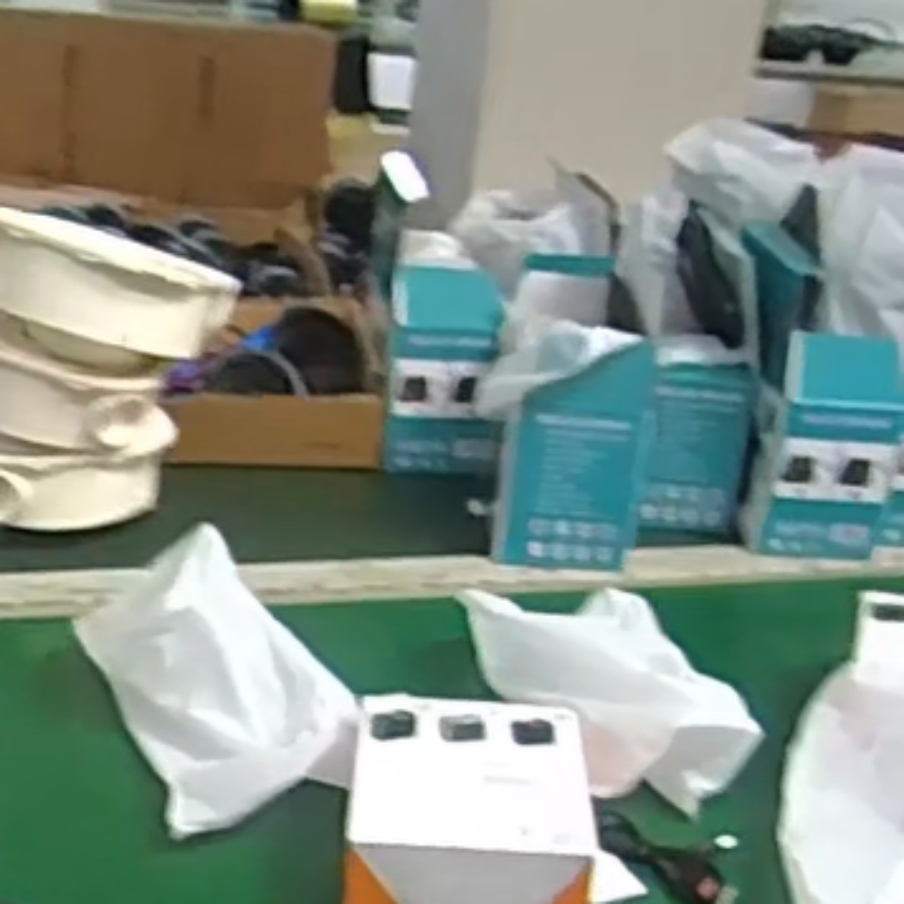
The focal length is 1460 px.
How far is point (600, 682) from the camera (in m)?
0.727
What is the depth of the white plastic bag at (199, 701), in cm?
70.9
